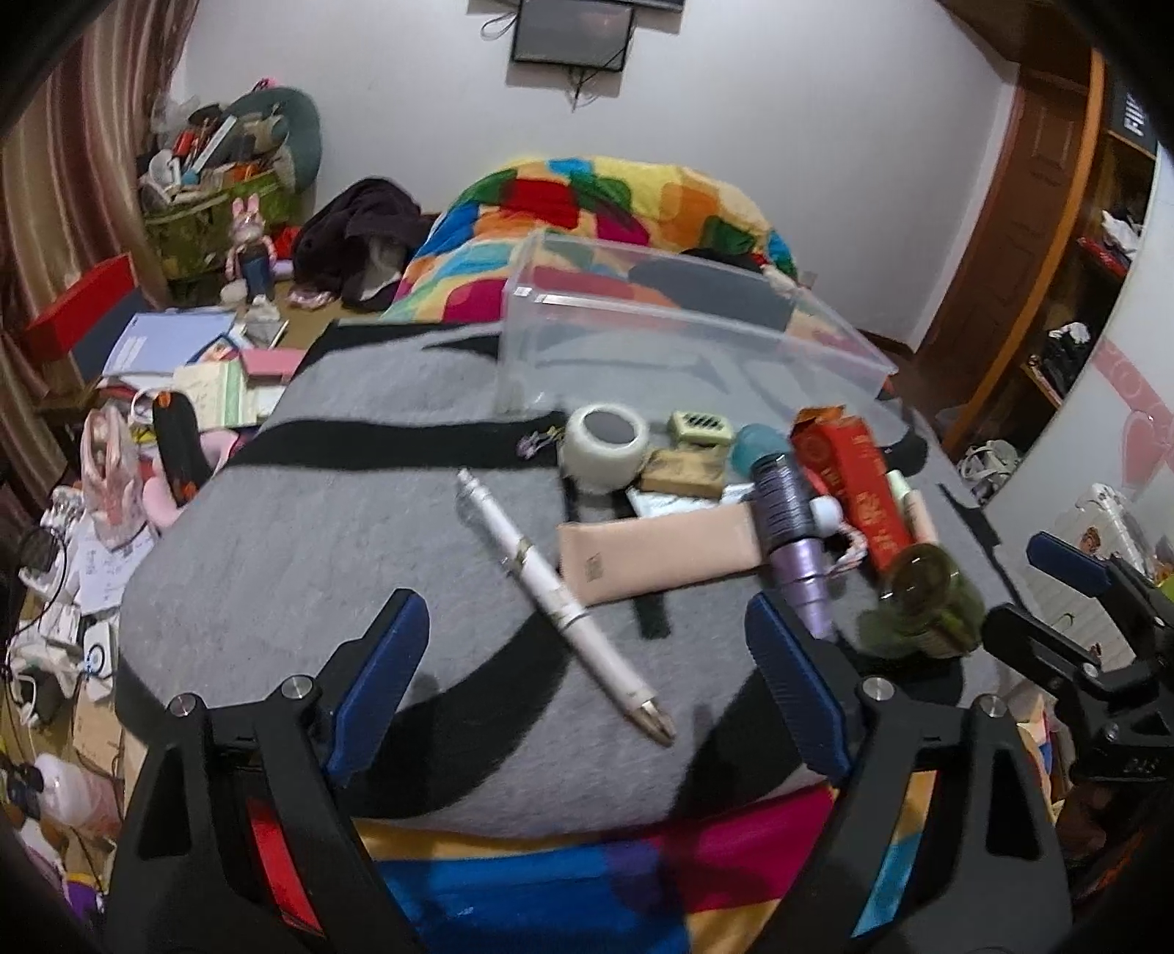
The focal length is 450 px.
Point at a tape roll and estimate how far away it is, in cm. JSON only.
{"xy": [605, 445], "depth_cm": 19.8}
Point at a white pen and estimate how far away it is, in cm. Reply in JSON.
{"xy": [536, 574], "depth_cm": 16.5}
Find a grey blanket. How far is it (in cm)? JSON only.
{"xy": [336, 508], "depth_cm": 18.0}
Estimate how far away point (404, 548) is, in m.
0.173
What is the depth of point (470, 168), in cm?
140.9
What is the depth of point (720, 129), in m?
1.325
